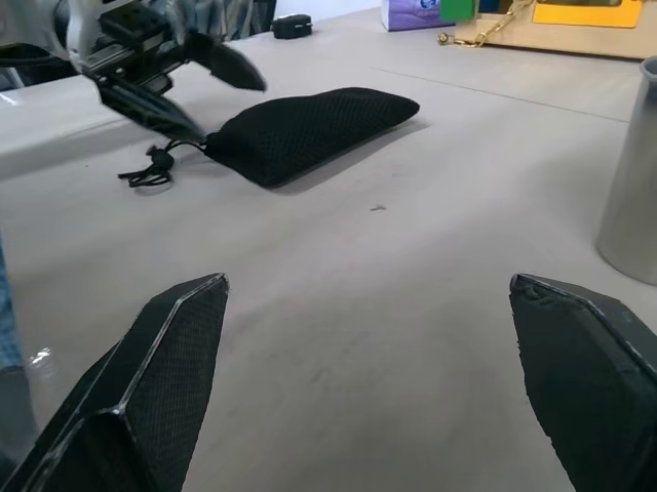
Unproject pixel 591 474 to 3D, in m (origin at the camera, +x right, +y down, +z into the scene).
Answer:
(0.043, 0.037, 0.065)

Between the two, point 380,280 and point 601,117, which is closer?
point 380,280

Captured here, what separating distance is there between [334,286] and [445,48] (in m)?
0.43

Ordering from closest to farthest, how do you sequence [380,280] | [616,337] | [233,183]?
[616,337] < [380,280] < [233,183]

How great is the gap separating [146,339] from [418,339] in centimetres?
10.3

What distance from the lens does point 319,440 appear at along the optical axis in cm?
11.8

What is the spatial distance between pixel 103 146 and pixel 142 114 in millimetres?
81

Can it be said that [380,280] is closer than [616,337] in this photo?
No

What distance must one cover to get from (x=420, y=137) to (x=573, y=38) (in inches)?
10.17

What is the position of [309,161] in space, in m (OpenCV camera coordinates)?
(-0.009, -0.054, 0.259)

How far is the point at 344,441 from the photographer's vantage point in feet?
0.39

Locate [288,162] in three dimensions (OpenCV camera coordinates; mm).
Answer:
(-22, -52, 252)

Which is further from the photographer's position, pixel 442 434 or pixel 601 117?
pixel 601 117

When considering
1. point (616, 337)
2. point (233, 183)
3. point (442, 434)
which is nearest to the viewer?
point (616, 337)

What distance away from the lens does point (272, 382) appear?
137mm

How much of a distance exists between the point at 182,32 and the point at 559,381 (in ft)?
1.04

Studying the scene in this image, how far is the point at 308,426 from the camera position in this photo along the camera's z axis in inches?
4.83

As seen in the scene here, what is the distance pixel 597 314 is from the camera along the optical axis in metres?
0.07

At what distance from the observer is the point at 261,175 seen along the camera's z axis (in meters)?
0.25

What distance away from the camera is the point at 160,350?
2.57 inches

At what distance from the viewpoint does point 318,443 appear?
0.12m

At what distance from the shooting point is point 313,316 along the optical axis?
16.1cm

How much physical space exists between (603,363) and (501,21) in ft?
1.59
